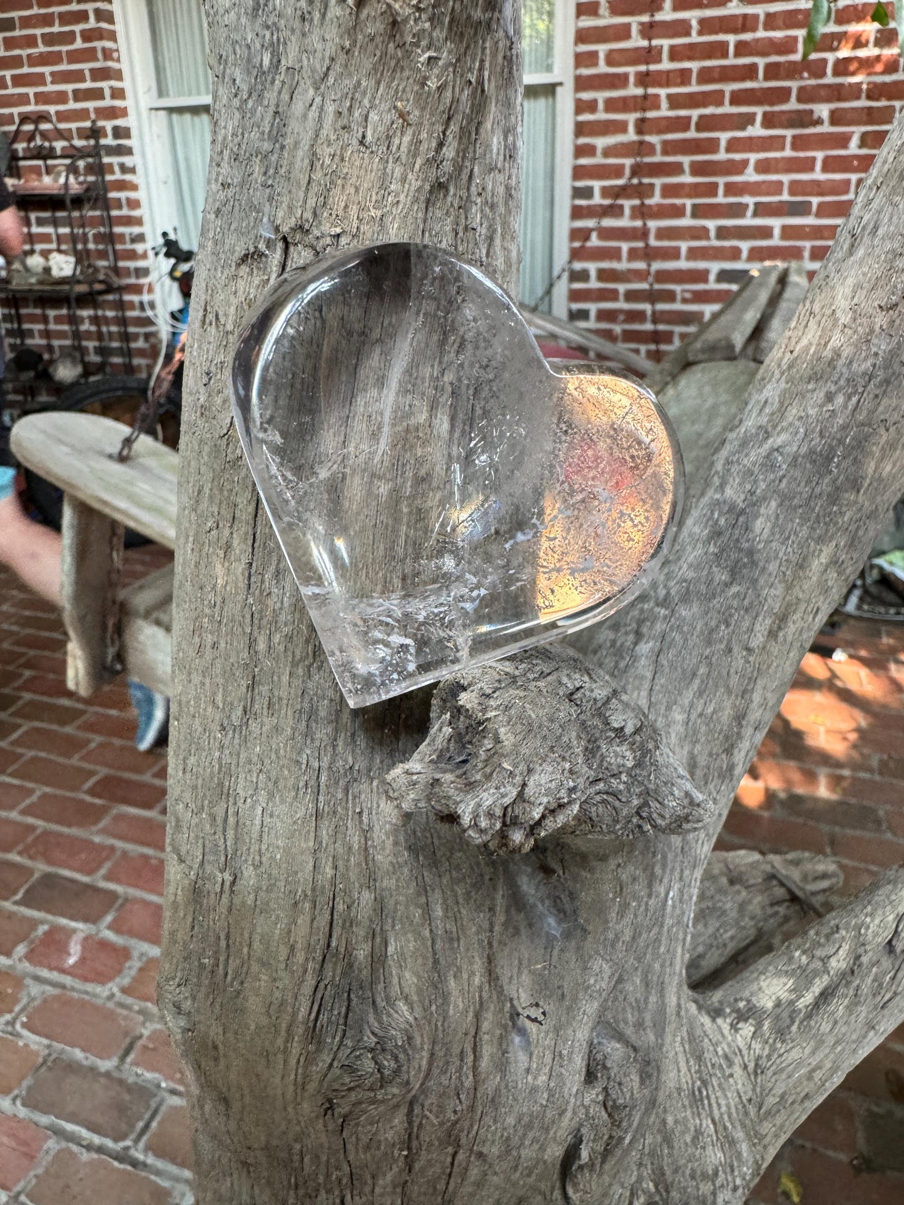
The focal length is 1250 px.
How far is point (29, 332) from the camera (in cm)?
465.6
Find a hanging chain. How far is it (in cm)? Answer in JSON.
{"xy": [152, 404], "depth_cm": 216.8}
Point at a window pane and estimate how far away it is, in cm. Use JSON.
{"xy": [538, 193], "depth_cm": 389.7}
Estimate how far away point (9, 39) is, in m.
4.117
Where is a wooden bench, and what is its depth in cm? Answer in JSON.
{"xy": [151, 475], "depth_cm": 215.5}
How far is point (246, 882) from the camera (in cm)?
128.6
